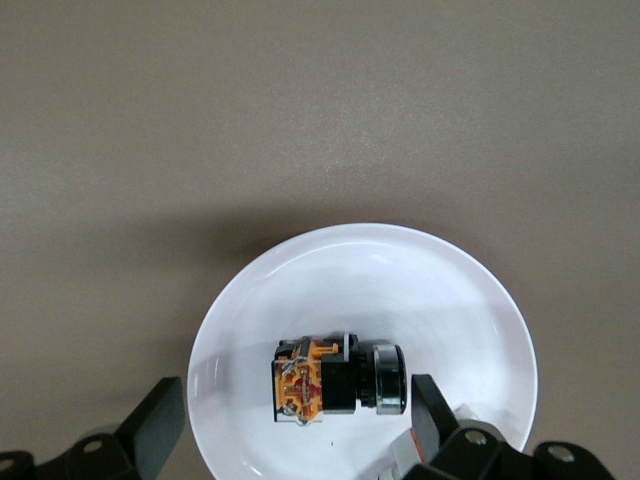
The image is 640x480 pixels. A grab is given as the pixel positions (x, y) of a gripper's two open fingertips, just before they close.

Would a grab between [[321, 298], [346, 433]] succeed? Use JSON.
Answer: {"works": true}

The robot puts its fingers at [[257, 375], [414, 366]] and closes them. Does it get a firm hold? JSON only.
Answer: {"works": true}

